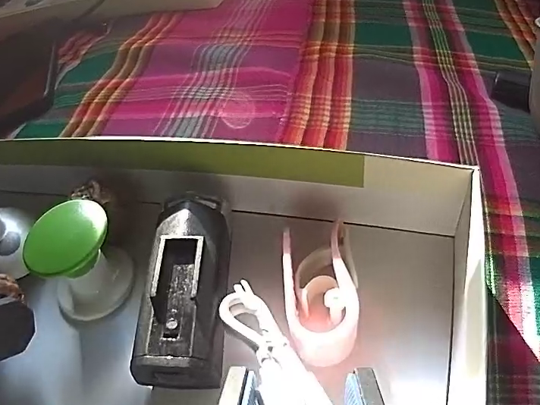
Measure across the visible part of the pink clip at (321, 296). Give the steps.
True size ~ 3.7 cm
Edges: (315, 250), (330, 365)
Size in the image = sqrt((330 - 315)**2 + (365 - 250)**2) = 116 px
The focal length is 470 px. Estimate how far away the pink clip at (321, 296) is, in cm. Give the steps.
Distance from the camera = focal length * true size / size in the image = 470 * 3.7 / 116 = 15.0 cm
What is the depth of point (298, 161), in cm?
15.7
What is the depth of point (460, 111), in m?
0.216
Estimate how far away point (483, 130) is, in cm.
20.8
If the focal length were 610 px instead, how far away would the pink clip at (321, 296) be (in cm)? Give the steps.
Distance from the camera = focal length * true size / size in the image = 610 * 3.7 / 116 = 19.5 cm
